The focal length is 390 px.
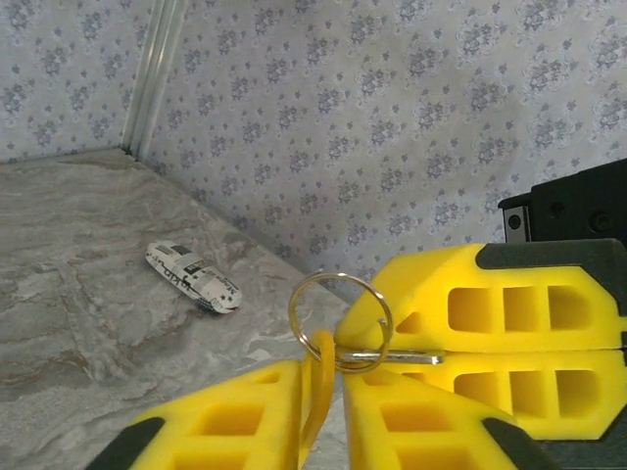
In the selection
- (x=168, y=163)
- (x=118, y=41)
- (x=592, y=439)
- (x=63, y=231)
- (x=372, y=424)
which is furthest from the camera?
(x=168, y=163)

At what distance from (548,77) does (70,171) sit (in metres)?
0.81

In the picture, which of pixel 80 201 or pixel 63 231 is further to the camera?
pixel 80 201

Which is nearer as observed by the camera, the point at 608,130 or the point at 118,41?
the point at 608,130

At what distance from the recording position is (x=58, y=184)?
0.63m

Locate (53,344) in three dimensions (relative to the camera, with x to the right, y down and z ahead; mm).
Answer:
(-291, 119, 417)

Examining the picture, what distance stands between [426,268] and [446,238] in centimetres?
64.8

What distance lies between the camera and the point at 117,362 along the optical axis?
0.43 metres

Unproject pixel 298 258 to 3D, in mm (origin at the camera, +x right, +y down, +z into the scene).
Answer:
(-43, 50, 830)

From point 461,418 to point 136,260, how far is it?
0.59m

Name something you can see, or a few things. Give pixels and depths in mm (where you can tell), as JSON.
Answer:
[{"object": "silver keyring", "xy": [340, 277]}, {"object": "thin metal stem", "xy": [397, 357], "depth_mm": 85}]

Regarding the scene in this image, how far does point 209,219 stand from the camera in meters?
0.75

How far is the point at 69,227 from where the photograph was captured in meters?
0.57

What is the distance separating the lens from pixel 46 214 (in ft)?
1.86

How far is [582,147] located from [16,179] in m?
0.89

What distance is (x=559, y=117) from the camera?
588 mm

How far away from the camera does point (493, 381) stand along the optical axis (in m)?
0.09

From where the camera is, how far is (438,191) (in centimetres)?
68.6
